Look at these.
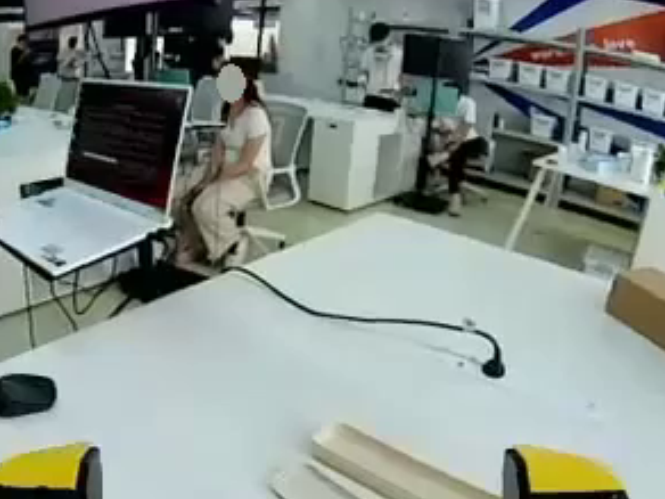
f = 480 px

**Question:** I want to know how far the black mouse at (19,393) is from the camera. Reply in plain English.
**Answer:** Estimated at 490 millimetres.

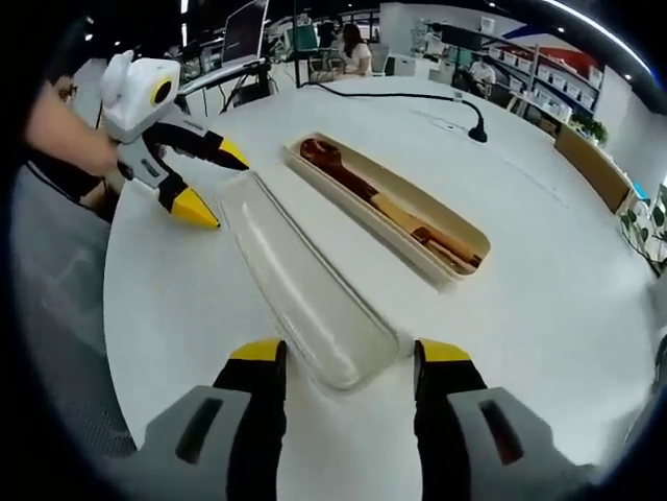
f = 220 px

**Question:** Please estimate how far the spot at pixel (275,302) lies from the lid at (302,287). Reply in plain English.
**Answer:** I get 21 millimetres.

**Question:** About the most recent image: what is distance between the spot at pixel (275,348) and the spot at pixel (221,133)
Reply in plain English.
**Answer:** Close to 429 millimetres.

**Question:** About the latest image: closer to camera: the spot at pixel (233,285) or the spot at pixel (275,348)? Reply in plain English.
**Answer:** The spot at pixel (275,348), I think.

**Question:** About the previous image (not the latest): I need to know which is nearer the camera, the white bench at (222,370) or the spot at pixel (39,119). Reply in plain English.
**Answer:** The white bench at (222,370) is nearer the lens.

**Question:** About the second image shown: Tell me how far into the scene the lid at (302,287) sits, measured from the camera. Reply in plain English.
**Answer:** I'd say 147 millimetres.

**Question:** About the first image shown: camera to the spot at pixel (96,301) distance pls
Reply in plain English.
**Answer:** Its depth is about 2150 millimetres.

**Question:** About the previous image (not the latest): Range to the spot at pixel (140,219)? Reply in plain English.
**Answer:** Looks like 824 millimetres.

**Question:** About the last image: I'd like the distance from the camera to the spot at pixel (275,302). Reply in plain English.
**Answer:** It's roughly 141 millimetres from the lens.

